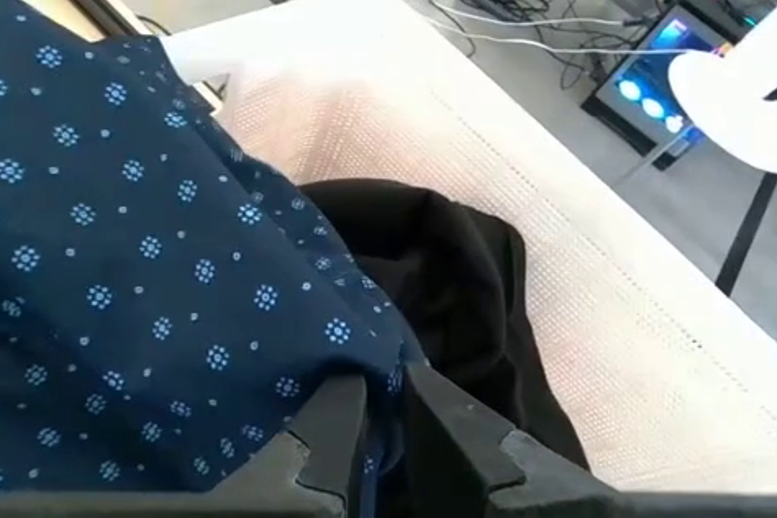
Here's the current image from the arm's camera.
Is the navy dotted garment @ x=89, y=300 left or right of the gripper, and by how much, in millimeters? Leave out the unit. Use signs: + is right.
-58
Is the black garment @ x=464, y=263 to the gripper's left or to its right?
right
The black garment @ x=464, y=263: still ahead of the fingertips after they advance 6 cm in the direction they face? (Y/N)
Y
